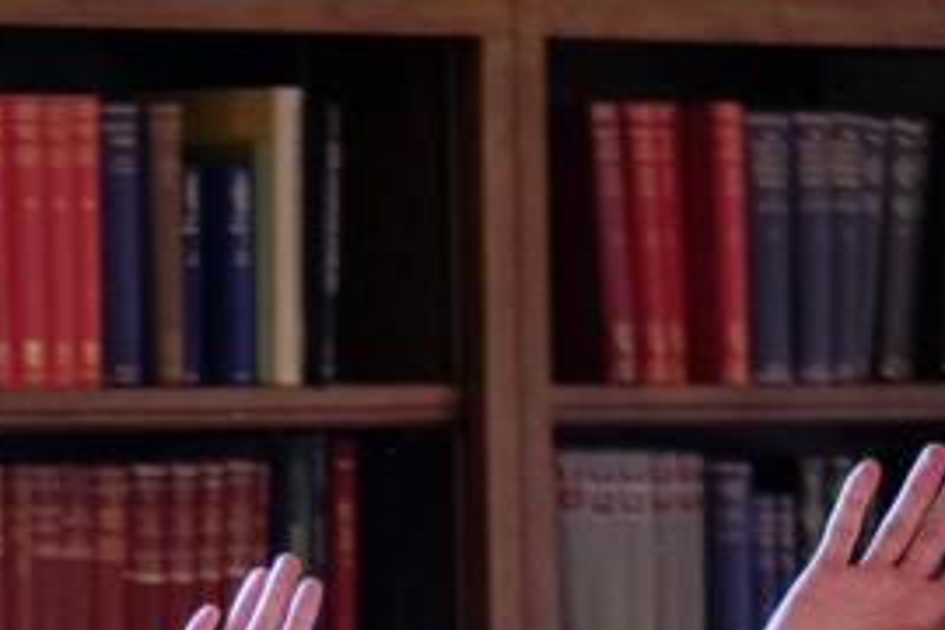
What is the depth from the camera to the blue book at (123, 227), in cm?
872.7
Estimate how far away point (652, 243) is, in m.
8.984
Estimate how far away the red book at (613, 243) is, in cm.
896.1
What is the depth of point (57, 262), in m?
8.664
